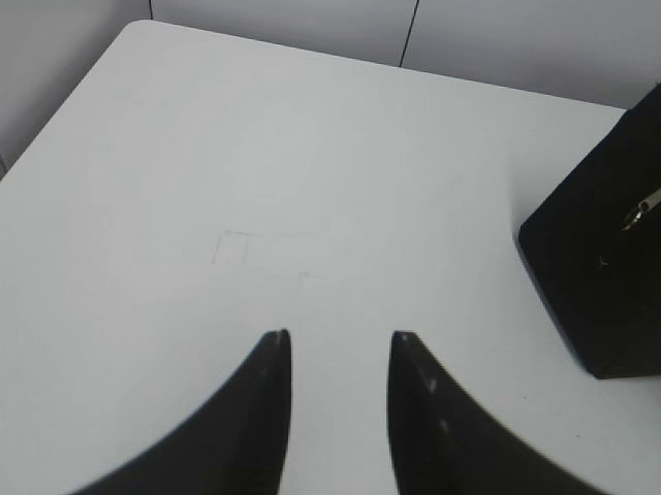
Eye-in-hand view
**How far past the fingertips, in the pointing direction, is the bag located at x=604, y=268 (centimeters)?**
Approx. 24.7 centimeters.

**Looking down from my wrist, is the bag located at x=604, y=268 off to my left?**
No.

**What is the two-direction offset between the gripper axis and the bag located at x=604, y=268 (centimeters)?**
Right 19.8 centimeters, then down 8.5 centimeters.

